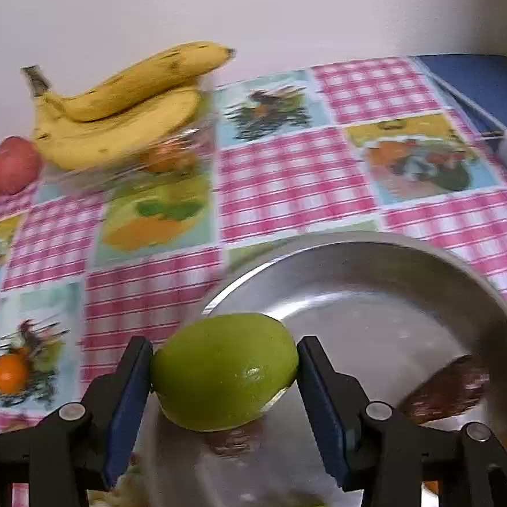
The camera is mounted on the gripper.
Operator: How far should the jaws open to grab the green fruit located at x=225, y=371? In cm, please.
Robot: roughly 4.8 centimetres
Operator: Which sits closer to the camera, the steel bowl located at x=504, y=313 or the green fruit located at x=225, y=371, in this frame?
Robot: the green fruit
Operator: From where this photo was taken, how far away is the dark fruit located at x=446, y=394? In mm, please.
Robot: roughly 153 millimetres
